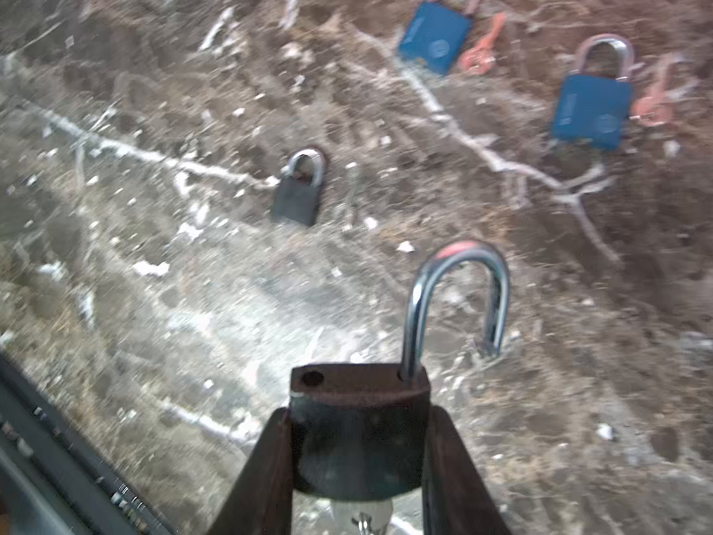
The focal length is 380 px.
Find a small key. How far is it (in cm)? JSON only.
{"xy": [478, 58], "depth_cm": 24.8}
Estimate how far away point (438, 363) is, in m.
0.240
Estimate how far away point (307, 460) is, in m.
0.084
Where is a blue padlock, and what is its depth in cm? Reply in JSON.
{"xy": [438, 28], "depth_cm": 24.3}
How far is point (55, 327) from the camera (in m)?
0.318
